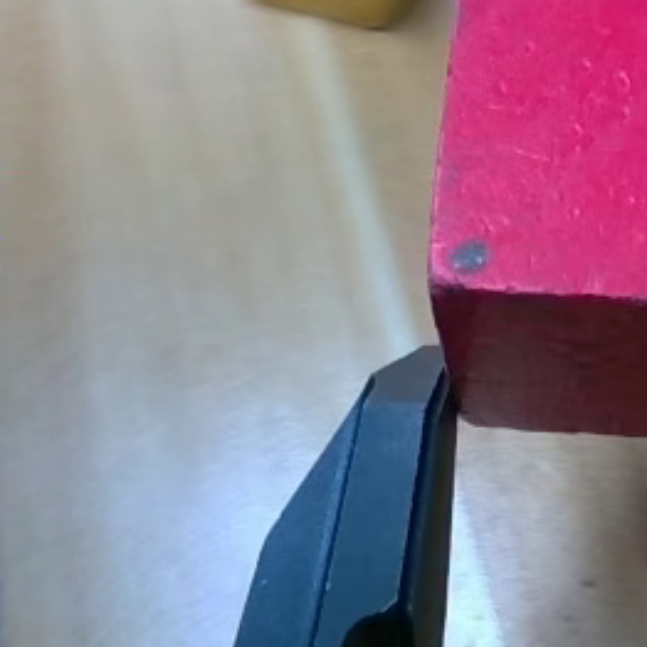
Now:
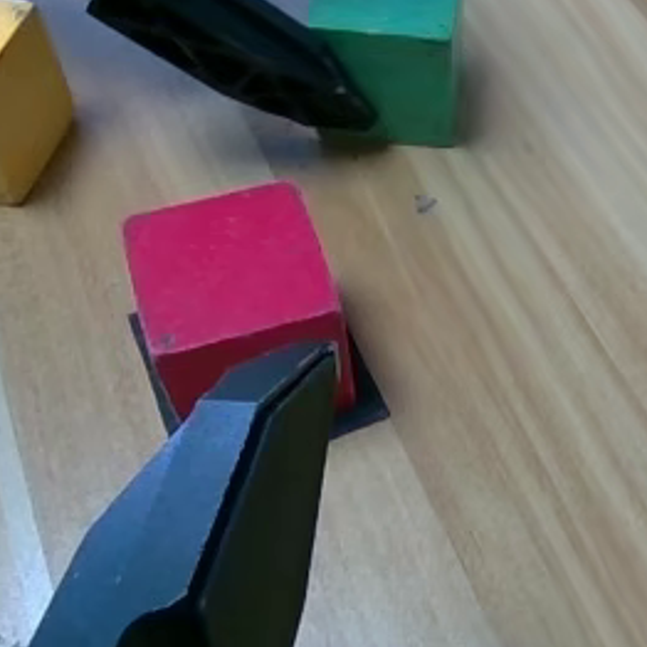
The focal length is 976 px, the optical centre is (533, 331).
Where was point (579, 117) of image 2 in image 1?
out of view
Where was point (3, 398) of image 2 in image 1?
[379, 223]
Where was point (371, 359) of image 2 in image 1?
out of view
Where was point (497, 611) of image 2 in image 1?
out of view
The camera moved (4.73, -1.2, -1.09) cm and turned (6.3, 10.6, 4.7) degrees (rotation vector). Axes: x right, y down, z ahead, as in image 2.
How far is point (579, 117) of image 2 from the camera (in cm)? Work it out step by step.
Match in image 1: out of view, so can't triangulate
Depth by eye ≈ 29.8 cm
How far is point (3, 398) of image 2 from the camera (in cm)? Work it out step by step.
Match in image 1: (379, 223)
Lens distortion: small
Without the rotation = (379, 223) rotated by (-6.3, -10.6, -4.7) degrees = (183, 349)
Parallax in x = 183 − 3 = 180 px
Pixels from centre = 183 − 533 = -350 px
Depth = (focal length × move right − pixels from centre × move ahead) / parallax = (976 × 4.73 − (-350) × (-1.09)) / 180 = (4616.48 − 381.5) / 180 = 4234.98 / 180 = 23.5 cm
